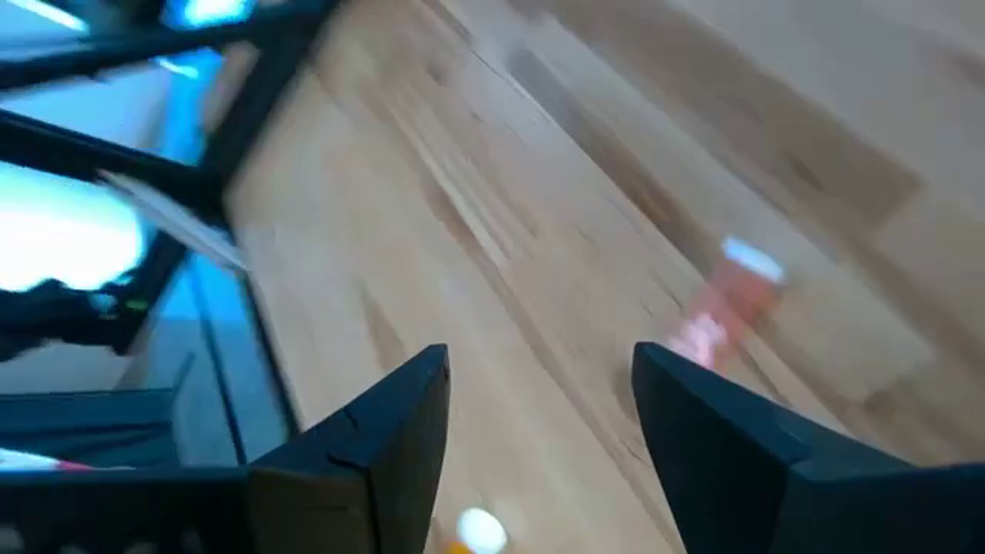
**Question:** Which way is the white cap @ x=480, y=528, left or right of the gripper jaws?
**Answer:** left

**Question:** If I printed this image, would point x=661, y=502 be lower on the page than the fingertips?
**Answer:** yes

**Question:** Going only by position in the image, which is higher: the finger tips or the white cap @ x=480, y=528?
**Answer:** the finger tips

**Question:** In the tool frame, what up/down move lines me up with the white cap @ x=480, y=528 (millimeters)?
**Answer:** down by 181 mm

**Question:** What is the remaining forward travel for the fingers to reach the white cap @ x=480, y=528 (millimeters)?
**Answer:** approximately 122 mm

